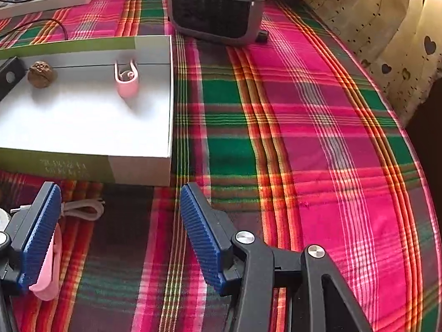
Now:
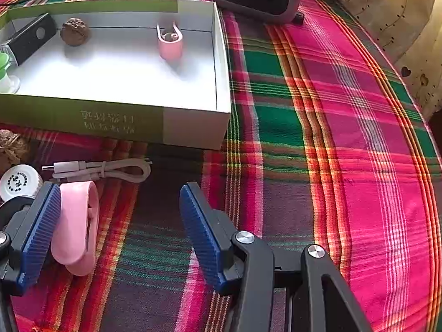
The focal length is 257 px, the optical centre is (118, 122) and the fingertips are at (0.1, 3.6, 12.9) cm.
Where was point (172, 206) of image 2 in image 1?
[123, 240]
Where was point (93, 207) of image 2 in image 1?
[56, 243]
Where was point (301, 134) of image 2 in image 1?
[254, 163]
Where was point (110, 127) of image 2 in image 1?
[67, 172]
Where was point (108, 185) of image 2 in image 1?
[68, 223]
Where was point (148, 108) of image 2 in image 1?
[96, 157]
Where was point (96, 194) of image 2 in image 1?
[59, 231]
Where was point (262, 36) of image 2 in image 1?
[223, 61]
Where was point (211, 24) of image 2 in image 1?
[169, 57]
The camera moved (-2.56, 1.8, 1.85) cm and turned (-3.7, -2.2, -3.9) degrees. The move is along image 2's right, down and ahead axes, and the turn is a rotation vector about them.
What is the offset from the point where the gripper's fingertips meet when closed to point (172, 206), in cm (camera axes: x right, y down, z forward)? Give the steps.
In image 1: (123, 240)
Lens distortion: large, but it mostly cancels out here
Without the rotation = (123, 240) rotated by (3.7, 2.2, 3.9) degrees = (125, 221)
Shift in x = 125 − 172 = -47 px
Pixels from centre = 125 − 118 = 7 px
Depth = (focal length × move right − pixels from centre × move ahead) ÷ shift = (257 × (-2.56) − 7 × 1.85) ÷ (-47) = (-657.92 − 12.95) ÷ (-47) = -670.87 ÷ (-47) = 14.3 cm
Right of the camera ≈ 3.2 cm
Down from the camera ≈ 4.9 cm
Offset = (right, down, depth) − fingertips = (3.2, 4.9, 14.3) − (0.1, 3.6, 12.9) = (3.1, 1.3, 1.4) cm
Between the fingers? maybe
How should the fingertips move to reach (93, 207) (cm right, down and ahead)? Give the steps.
In image 1: (56, 243)
Lens distortion: too large to triangulate
Depth ≈ 13.2 cm
Right of the camera = (x − centre x) × depth ÷ focal length = (93 − 118) × 13.2 ÷ 257 = -1.3 cm
Down from the camera = (y − centre y) × depth ÷ focal length = (207 − 122) × 13.2 ÷ 257 = 4.4 cm
Offset = (right, down, depth) − fingertips = (-1.3, 4.4, 13.2) − (0.1, 3.6, 12.9) = (-1.4, 0.8, 0.3) cm
Between the fingers? yes
